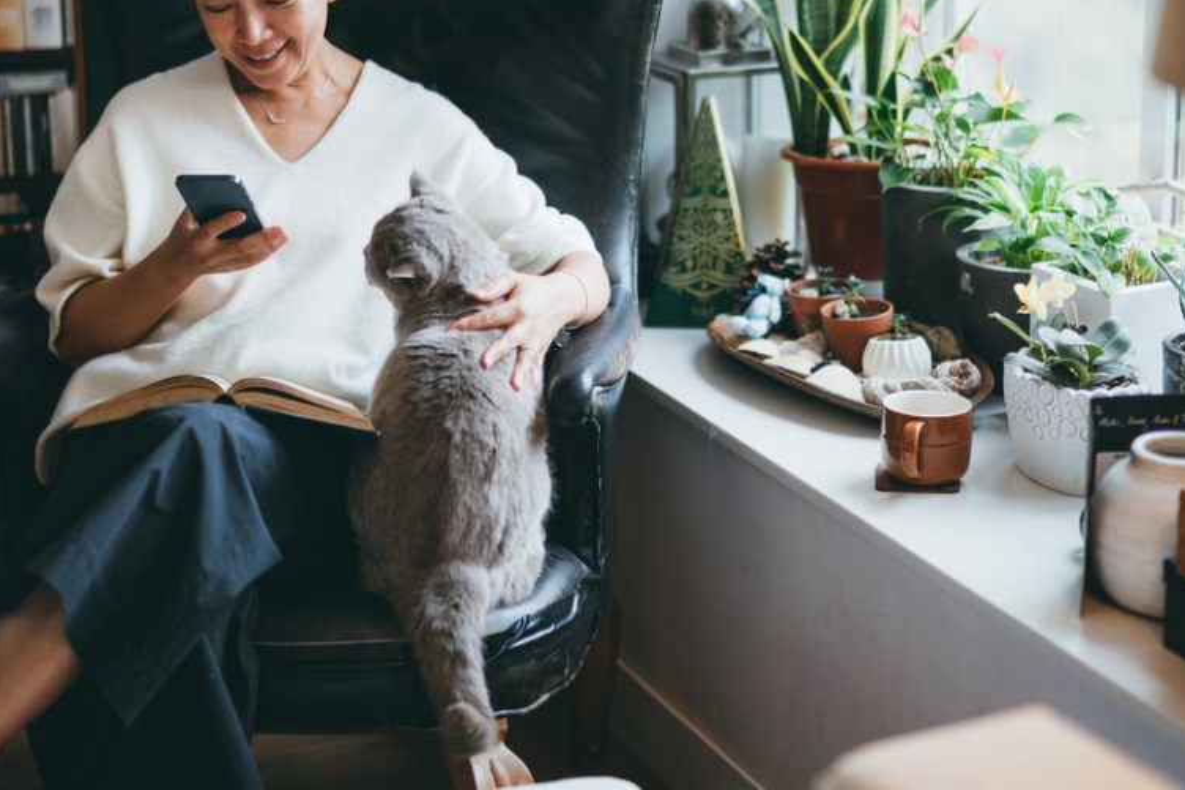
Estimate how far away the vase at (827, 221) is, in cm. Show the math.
Edges: (836, 157), (836, 273)
Real span ≈ 16.4 cm
Span in pixels = 273 - 157 = 116 px
Focal length ≈ 1830 px
Distance from the camera = focal length × real span / span in pixels = 1830 × 16.4 / 116 = 258.7 cm
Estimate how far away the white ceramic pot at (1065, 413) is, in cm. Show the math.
Edges: (1014, 353), (1079, 497)
Real span ≈ 17.5 cm
Span in pixels = √((1079 - 1014)² + (497 - 353)²) = 158 px
Distance from the camera = focal length × real span / span in pixels = 1830 × 17.5 / 158 = 202.7 cm
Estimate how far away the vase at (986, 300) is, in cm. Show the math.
Edges: (999, 263), (999, 386)
Real span ≈ 15.2 cm
Span in pixels = 386 - 263 = 123 px
Distance from the camera = focal length × real span / span in pixels = 1830 × 15.2 / 123 = 226.1 cm
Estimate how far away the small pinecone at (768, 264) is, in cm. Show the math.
Edges: (738, 293), (804, 261)
Real span ≈ 10.3 cm
Span in pixels = √((804 - 738)² + (293 - 261)²) = 73 px
Distance from the camera = focal length × real span / span in pixels = 1830 × 10.3 / 73 = 258.2 cm
